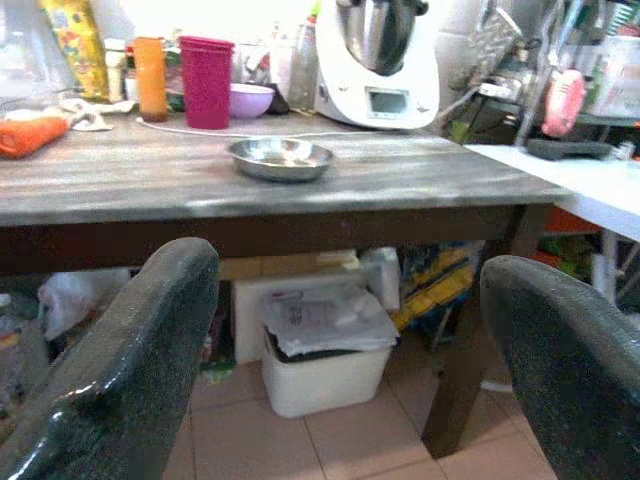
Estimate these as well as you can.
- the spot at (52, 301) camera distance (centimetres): 91
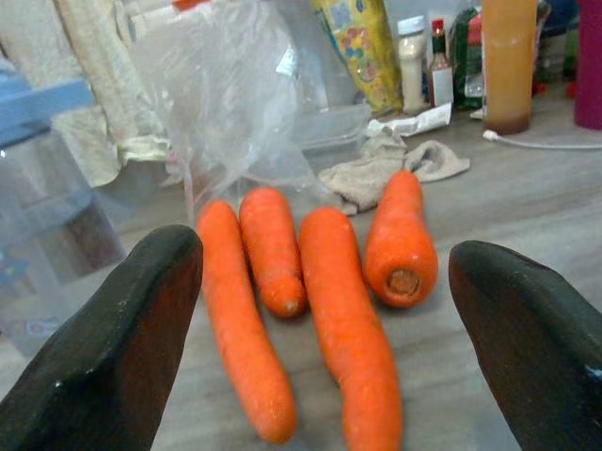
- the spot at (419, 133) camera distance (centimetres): 50
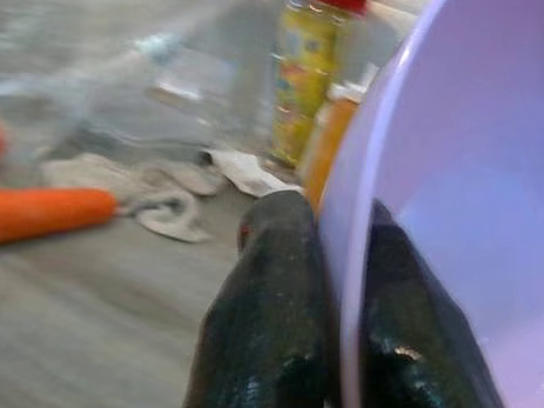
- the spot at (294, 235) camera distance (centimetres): 7
